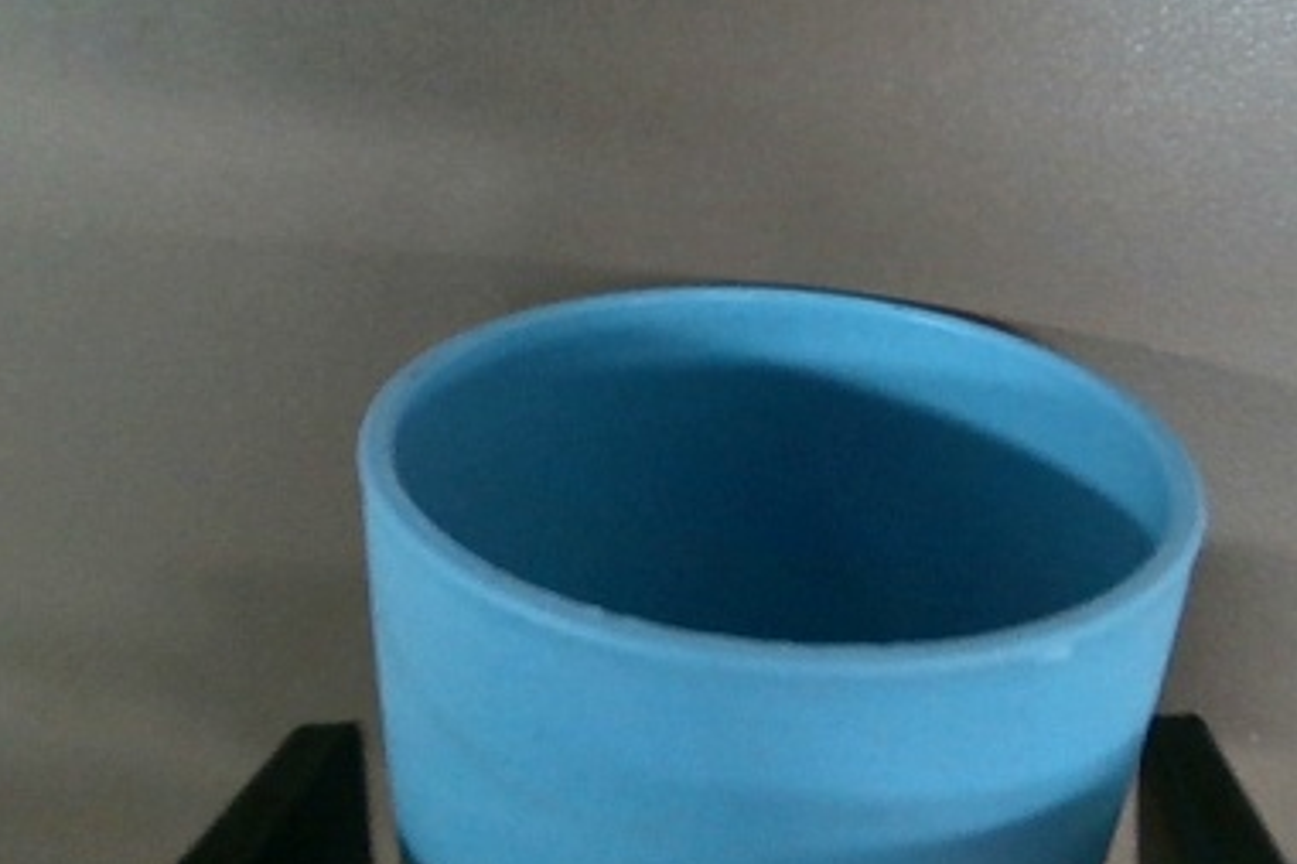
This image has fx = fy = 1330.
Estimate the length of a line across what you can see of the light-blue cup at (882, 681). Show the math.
Physical span ≈ 7.0 cm
Edge pixels: (380, 681), (1158, 681)
Span in pixels = 1158 − 380 = 778 px
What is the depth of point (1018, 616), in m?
0.16
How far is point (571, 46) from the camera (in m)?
0.15
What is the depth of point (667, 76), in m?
0.15
